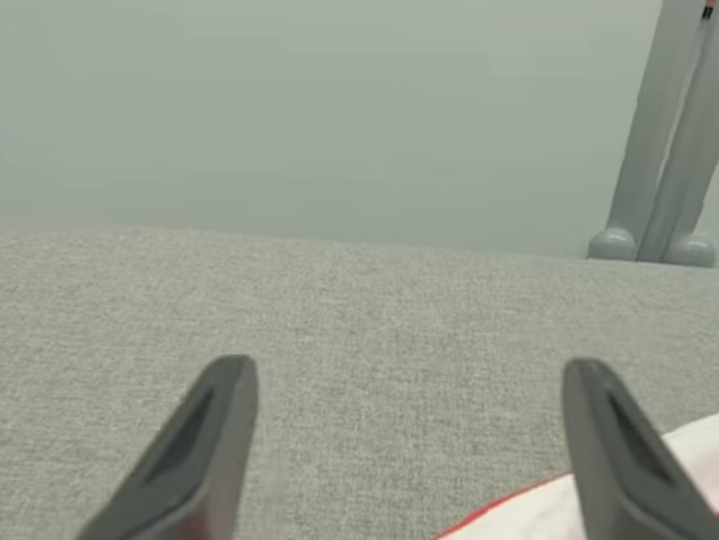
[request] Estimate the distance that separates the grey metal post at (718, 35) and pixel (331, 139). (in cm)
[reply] 29.8 cm
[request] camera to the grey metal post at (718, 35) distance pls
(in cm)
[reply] 56.3 cm
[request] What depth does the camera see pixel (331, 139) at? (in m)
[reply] 0.626 m
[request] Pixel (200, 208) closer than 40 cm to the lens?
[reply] no
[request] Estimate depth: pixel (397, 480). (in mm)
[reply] 210 mm
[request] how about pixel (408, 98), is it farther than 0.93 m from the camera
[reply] no
